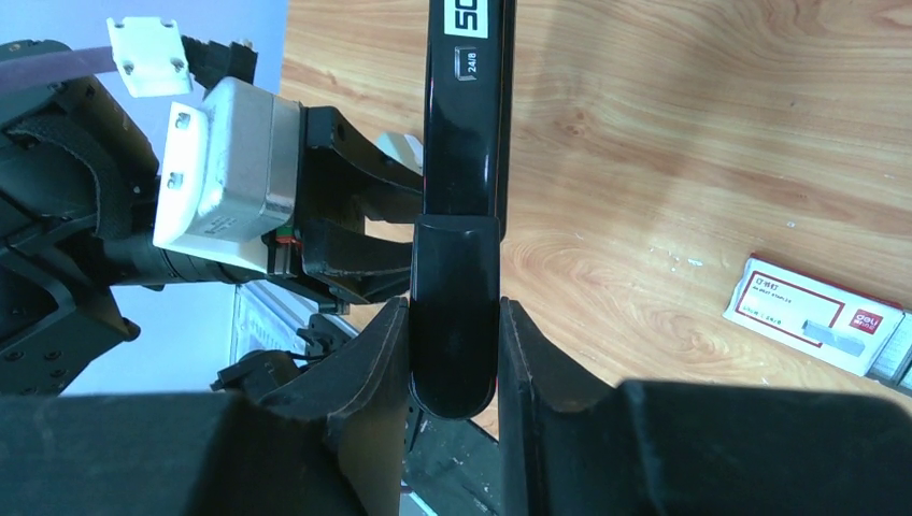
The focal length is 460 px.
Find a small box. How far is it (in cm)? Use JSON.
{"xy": [830, 321], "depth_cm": 23.6}
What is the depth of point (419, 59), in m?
0.420
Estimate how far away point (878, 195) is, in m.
0.229
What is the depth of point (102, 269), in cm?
22.1
